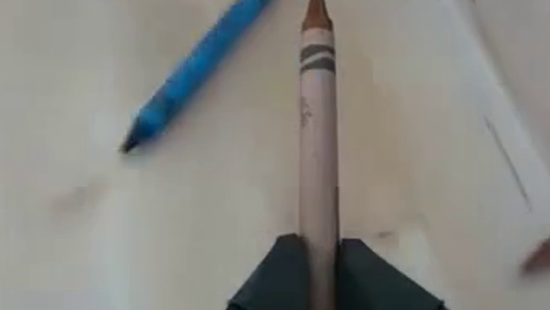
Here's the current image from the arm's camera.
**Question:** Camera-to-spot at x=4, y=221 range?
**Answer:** Approximately 15 cm

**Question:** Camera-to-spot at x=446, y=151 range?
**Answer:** Approximately 17 cm

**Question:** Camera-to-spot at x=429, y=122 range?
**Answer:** Approximately 17 cm

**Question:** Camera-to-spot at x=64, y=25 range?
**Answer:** Approximately 19 cm

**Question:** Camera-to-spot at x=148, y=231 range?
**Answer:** Approximately 15 cm

